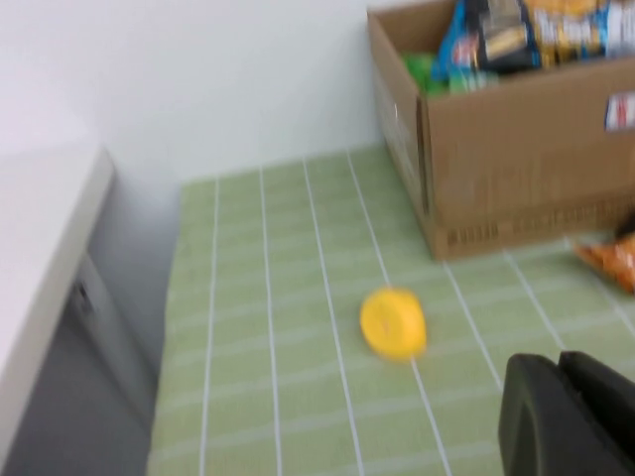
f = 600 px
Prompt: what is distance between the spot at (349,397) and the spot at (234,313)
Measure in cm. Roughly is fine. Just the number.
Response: 12

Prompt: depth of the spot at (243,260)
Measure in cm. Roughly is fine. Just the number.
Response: 50

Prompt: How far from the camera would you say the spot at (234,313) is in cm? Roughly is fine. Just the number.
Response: 45

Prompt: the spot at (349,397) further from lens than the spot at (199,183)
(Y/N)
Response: N

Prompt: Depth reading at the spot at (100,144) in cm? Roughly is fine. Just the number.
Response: 60

